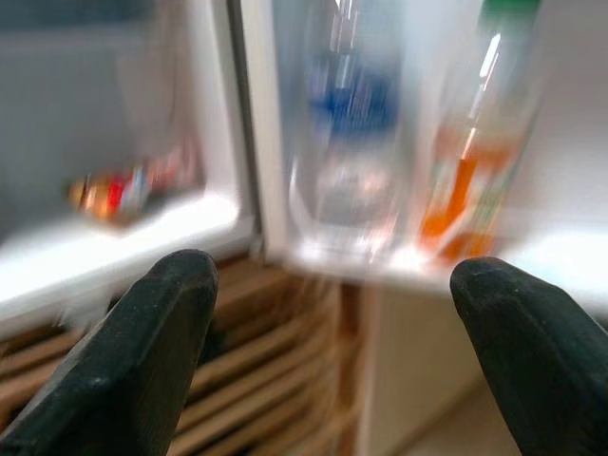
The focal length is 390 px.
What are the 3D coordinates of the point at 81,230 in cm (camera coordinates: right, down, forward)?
(-23.2, 0.3, 39.6)

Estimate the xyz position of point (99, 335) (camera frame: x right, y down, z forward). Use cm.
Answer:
(-3.3, 1.7, 6.1)

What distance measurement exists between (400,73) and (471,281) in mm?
172

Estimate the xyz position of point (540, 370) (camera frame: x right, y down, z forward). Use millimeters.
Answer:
(40, 25, 66)

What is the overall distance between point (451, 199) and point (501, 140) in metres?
0.05

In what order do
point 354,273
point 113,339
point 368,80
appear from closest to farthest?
1. point 113,339
2. point 368,80
3. point 354,273

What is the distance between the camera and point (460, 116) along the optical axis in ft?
0.73

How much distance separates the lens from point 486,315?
83mm

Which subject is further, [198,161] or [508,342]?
[198,161]

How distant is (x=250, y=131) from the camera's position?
0.38 m

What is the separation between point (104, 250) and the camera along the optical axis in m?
0.38

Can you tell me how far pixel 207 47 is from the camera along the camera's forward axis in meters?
0.35

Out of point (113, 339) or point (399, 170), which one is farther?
point (399, 170)

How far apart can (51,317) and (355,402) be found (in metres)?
0.54

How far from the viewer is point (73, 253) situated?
0.37 metres

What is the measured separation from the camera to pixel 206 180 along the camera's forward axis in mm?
469

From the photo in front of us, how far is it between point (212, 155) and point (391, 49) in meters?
0.27

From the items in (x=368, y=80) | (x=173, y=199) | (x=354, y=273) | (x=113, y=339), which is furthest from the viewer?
(x=173, y=199)

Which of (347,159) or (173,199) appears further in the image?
(173,199)

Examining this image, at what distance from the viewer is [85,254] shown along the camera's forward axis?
1.221ft

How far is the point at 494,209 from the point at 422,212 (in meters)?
0.05

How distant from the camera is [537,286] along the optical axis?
0.243 feet
